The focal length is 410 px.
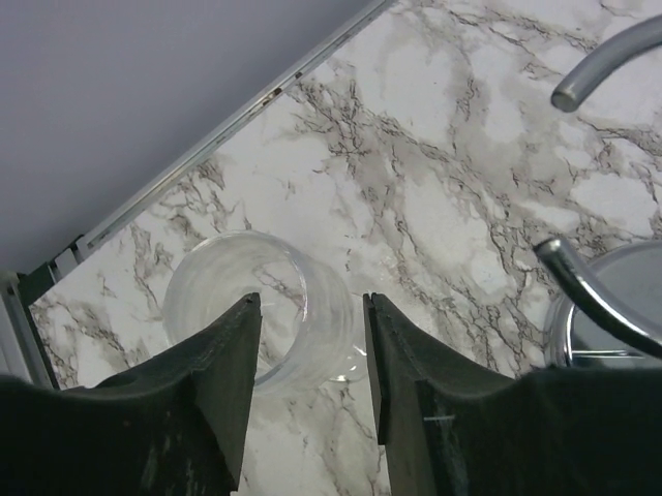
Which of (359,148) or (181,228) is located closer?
(359,148)

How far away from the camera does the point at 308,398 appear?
30.6 cm

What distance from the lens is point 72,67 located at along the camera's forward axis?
12.45 inches

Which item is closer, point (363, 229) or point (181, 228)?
point (363, 229)

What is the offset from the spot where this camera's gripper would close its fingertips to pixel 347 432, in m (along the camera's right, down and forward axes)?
(0.015, 0.112, 0.144)

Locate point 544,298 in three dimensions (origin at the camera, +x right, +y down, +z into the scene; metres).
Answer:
(0.148, 0.033, 0.284)

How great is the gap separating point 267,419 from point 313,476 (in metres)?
0.054

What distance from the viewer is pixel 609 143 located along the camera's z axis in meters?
0.301

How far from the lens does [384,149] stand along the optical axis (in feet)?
1.134

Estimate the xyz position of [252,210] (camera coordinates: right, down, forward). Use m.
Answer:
(-0.073, -0.036, 0.363)

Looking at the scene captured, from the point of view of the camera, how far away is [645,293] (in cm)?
25.0

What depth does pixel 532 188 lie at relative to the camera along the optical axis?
30.6 centimetres

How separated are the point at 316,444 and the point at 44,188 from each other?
340 millimetres

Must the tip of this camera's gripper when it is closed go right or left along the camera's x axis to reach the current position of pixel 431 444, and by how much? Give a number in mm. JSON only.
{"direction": "right", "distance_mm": 21}

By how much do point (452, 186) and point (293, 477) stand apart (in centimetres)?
25.2

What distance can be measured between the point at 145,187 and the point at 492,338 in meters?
0.360

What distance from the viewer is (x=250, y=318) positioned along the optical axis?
12.8cm

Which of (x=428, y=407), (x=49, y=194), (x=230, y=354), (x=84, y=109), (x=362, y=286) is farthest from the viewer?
(x=49, y=194)

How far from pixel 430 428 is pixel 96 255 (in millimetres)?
413

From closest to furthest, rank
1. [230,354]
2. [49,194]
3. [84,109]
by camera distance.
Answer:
[230,354], [84,109], [49,194]

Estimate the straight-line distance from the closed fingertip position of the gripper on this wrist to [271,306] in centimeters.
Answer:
19.1

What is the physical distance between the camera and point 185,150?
1.419 feet

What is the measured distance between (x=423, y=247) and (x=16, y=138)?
34.6cm

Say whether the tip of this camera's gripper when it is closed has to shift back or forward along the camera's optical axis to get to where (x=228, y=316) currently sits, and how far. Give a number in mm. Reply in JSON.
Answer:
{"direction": "back", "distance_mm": 29}

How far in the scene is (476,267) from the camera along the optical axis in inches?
11.85

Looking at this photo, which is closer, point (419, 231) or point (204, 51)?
point (419, 231)

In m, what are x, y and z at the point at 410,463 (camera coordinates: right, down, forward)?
(0.015, 0.043, 0.082)
